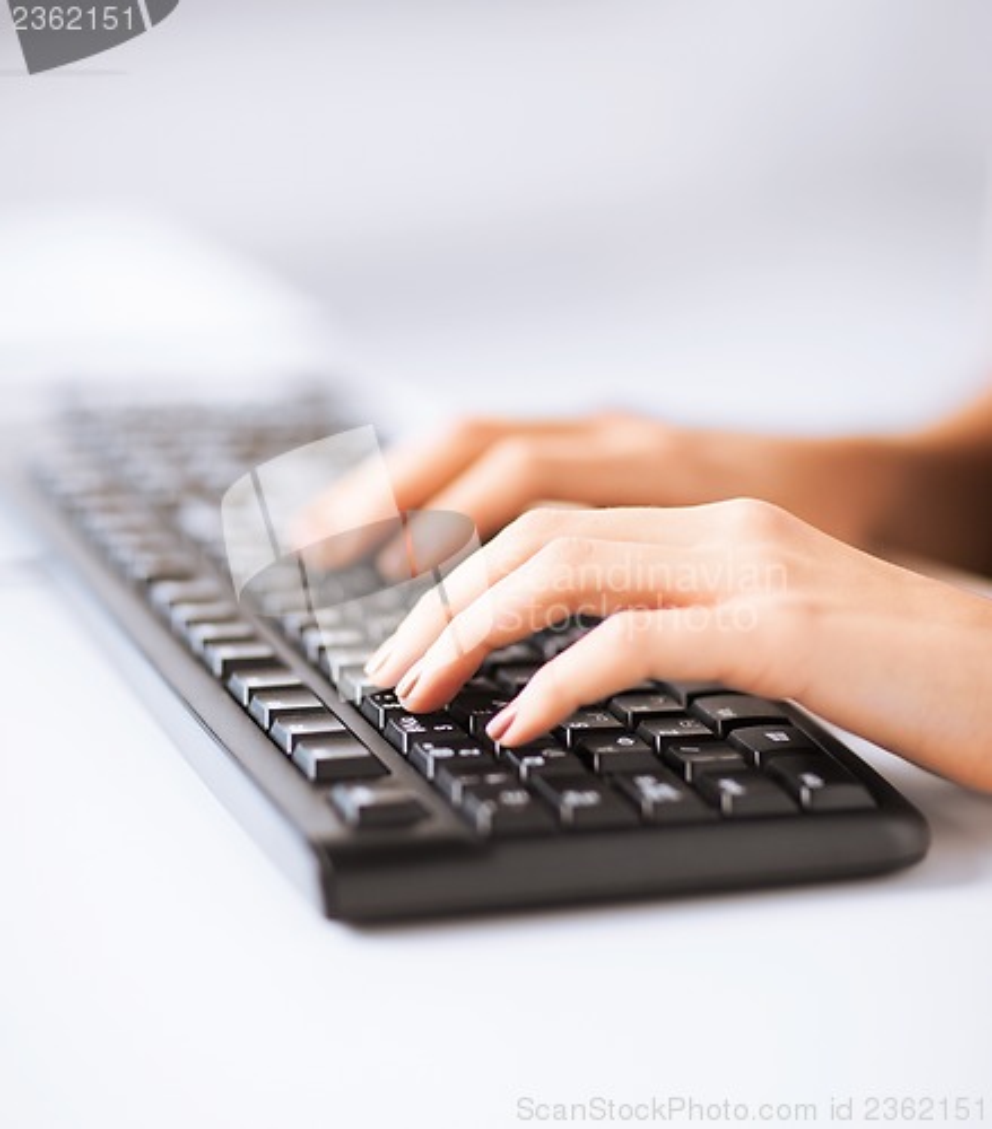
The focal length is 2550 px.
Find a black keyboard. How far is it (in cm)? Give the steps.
Pixel: (401, 764)
Opposite edges: (21, 493), (902, 865)
Apparent size = √((902 − 21)² + (865 − 493)²) = 956 px
Actual size ≈ 23.9 cm
Distance = focal length × actual size ÷ apparent size = 2550 × 23.9 ÷ 956 = 63.8 cm
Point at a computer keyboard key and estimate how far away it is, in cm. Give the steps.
Pixel: (584, 802)
Opposite edges: (534, 784), (636, 823)
Apparent size = √((636 − 534)² + (823 − 784)²) = 109 px
Actual size ≈ 2.6 cm
Distance = focal length × actual size ÷ apparent size = 2550 × 2.6 ÷ 109 = 60.8 cm
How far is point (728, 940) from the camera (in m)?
0.585
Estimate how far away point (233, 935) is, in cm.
58.9
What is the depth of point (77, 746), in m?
0.695
